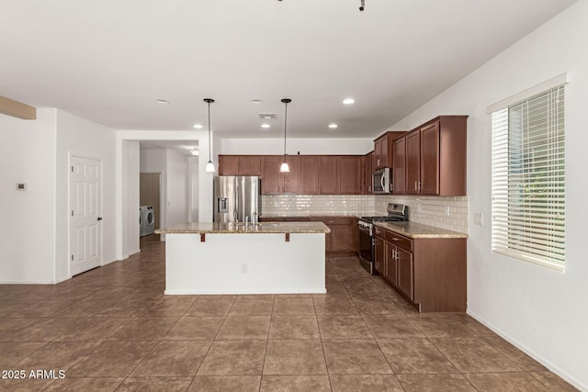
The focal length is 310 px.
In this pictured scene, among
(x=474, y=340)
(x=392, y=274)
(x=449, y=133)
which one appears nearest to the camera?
(x=474, y=340)

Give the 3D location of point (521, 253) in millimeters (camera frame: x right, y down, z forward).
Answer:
(1952, 497, 2662)

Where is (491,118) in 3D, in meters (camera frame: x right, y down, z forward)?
(1.93, -0.76, 3.04)

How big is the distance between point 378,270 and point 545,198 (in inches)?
107

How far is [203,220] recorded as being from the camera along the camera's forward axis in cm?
617

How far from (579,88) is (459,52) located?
3.34 feet

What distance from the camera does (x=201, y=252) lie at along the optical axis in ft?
13.6

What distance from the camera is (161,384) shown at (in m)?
2.17

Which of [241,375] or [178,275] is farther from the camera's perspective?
[178,275]

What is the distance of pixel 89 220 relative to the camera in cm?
533

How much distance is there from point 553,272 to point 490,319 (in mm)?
976

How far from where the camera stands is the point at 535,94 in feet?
8.13

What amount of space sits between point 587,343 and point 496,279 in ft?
3.04

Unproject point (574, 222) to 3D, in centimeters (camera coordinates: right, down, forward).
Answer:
(193, 18, 214)

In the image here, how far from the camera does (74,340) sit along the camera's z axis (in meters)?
2.83

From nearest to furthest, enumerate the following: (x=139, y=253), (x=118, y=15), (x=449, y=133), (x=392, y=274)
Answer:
1. (x=118, y=15)
2. (x=449, y=133)
3. (x=392, y=274)
4. (x=139, y=253)

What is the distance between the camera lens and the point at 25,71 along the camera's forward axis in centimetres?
318

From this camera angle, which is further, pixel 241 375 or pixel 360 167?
pixel 360 167

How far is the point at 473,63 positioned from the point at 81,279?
5988 millimetres

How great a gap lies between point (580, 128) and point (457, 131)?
53.2 inches

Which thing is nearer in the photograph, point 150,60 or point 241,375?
point 241,375

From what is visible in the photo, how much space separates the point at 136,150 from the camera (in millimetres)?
6625

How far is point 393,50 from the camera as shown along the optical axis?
2768 mm
